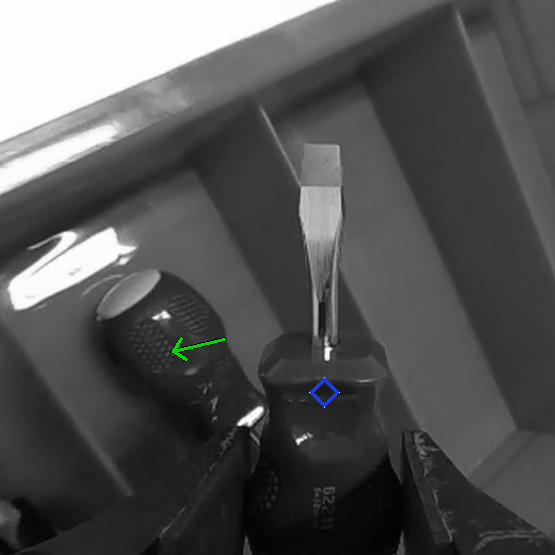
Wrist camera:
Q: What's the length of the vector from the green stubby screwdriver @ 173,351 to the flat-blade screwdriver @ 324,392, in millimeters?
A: 76 mm.
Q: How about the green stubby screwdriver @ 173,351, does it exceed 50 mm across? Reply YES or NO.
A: NO.
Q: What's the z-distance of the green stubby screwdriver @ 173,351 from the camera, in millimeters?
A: 184 mm.
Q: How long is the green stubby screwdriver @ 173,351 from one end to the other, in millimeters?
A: 58 mm.
